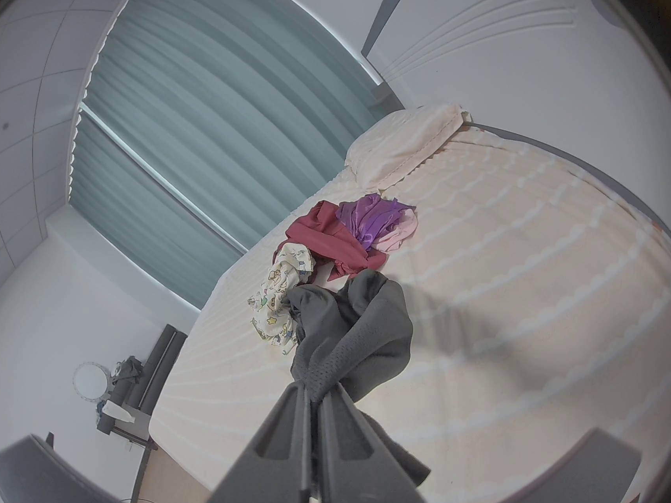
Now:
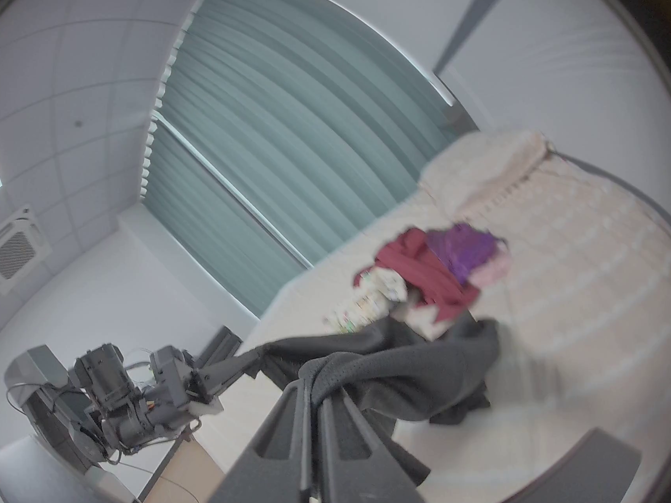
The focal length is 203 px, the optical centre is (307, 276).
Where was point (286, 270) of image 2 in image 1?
[223, 259]
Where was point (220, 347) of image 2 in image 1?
[170, 347]
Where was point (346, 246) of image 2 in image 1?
[276, 228]
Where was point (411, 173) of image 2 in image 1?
[340, 153]
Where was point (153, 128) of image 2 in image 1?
[79, 120]
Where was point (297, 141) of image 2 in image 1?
[225, 125]
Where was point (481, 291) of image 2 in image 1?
[386, 256]
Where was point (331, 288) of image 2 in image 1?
[261, 271]
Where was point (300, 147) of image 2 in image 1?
[228, 131]
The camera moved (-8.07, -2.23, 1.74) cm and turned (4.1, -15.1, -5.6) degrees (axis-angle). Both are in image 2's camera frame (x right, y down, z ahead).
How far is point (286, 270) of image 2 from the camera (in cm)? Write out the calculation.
Same point in image 1: (223, 259)
Lens distortion: small
Without the rotation = (223, 259) rotated by (-4.1, 15.1, 5.6) degrees = (282, 269)
Parallax in x = 282 - 286 = -4 px, too small to triangulate
Estimated depth ≈ 233.6 cm
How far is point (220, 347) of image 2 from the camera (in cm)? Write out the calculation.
Same point in image 1: (170, 347)
Lens distortion: too large to triangulate
Estimated depth ≈ 265.9 cm
